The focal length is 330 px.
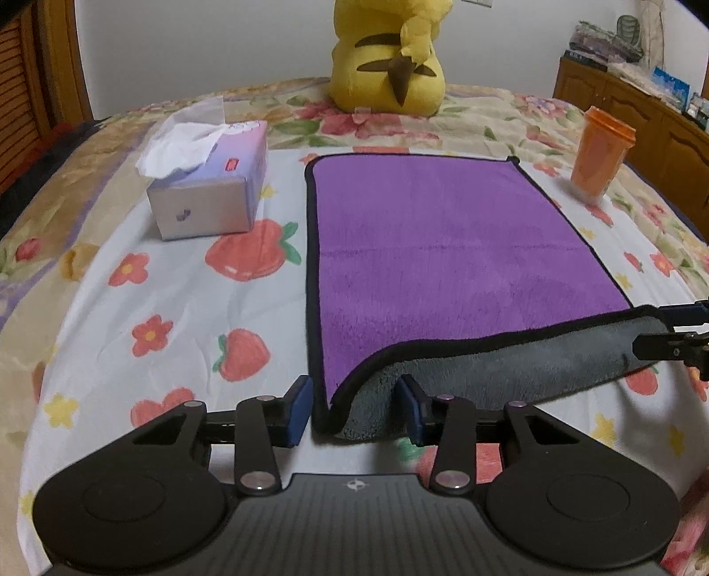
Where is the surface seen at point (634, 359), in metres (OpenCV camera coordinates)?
(0.215, 0.041, 0.187)

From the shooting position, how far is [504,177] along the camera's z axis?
0.38 m

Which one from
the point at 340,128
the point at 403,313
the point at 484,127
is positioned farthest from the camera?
the point at 484,127

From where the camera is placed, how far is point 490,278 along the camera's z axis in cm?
24.4

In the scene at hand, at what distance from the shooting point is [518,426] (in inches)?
3.13

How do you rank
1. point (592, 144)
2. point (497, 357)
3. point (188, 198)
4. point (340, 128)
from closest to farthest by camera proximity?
1. point (497, 357)
2. point (188, 198)
3. point (592, 144)
4. point (340, 128)

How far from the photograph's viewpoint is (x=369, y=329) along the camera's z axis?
205 mm

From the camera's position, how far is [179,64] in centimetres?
107.1

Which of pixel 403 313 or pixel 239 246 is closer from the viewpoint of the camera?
pixel 403 313

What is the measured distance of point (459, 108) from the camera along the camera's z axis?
0.65m

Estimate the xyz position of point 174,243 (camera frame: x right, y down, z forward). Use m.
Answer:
(-0.164, -0.056, 0.259)

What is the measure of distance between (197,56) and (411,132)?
4.351 feet

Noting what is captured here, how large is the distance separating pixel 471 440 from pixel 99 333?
0.25m

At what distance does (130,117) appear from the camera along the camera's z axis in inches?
21.60

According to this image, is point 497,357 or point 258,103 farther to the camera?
point 258,103

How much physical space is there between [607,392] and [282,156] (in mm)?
424

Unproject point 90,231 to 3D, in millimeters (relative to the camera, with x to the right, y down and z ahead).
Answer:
(-324, -91, 295)

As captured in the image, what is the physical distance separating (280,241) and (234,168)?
74mm

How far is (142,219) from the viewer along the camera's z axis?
27.9 centimetres

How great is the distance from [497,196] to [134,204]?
436 mm

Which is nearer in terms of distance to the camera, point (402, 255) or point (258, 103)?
point (402, 255)

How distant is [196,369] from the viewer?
0.601ft

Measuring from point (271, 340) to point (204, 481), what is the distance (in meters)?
0.15
